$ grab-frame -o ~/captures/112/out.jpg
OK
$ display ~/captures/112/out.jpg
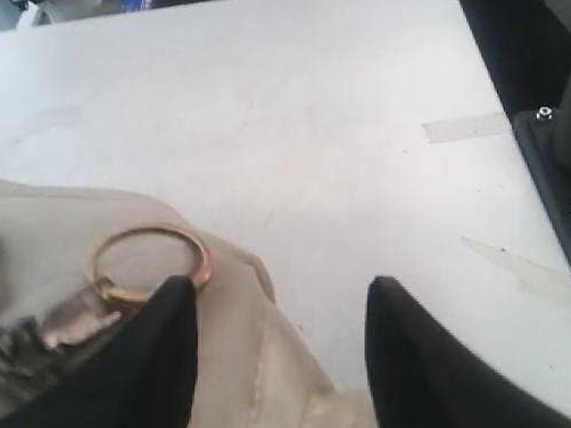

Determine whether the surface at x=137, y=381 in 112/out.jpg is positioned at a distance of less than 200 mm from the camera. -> yes
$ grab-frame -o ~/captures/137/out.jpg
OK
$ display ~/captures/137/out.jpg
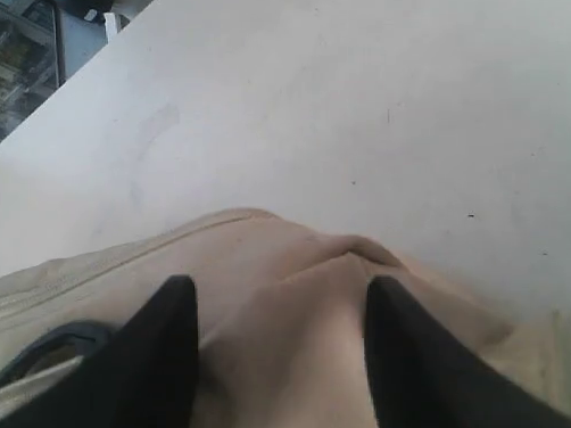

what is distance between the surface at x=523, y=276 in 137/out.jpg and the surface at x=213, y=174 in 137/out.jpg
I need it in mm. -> 239 mm
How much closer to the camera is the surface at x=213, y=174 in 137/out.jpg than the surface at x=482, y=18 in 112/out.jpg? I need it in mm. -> 81 mm
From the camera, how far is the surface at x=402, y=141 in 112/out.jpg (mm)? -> 400 mm
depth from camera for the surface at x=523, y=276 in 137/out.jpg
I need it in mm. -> 273 mm
